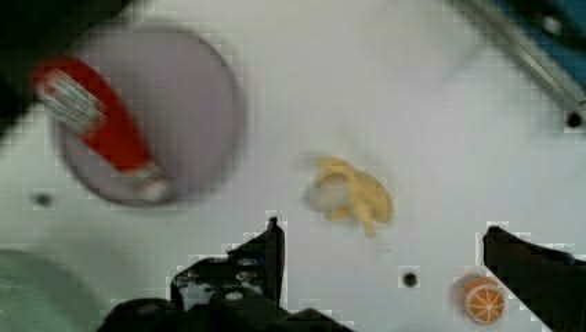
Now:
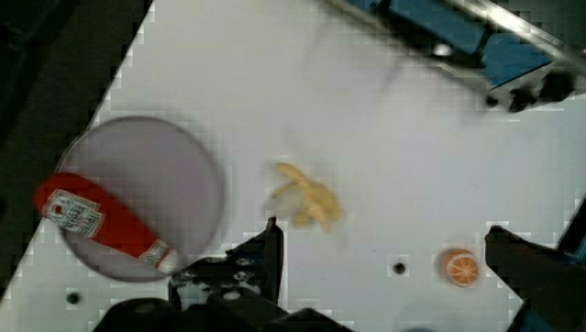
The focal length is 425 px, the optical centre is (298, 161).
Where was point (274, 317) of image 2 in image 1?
on the gripper
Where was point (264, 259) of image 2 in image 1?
on the gripper
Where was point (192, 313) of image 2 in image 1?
on the gripper
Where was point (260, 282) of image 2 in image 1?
on the gripper
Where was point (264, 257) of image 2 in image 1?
on the gripper
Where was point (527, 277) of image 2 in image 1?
on the gripper
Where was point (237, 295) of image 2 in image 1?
on the gripper
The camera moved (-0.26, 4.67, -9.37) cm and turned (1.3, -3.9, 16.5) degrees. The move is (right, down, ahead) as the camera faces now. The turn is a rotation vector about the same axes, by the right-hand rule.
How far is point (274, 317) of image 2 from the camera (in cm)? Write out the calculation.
Match in image 1: it moves with the camera, so can't triangulate
Depth by eye ~ 9.0 cm
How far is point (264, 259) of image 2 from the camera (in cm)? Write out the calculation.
Match in image 1: it moves with the camera, so can't triangulate
Depth by eye ~ 12.3 cm
